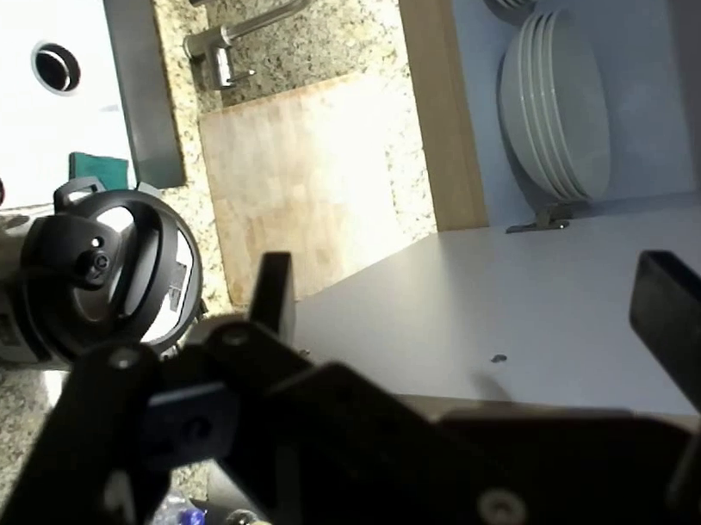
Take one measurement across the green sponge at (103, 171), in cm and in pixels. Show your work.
True size ≈ 10.3 cm
Opposite edges: (70, 166), (127, 175)
Apparent size = √((127 - 70)² + (175 - 166)²) = 58 px
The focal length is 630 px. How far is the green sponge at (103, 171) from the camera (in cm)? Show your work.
Distance = focal length × true size / apparent size = 630 × 10.3 / 58 = 111.9 cm
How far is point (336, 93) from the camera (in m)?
1.058
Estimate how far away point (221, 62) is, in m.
1.185
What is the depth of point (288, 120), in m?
1.110
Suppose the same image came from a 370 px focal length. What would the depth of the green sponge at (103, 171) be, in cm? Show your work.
Distance = focal length × true size / apparent size = 370 × 10.3 / 58 = 65.7 cm
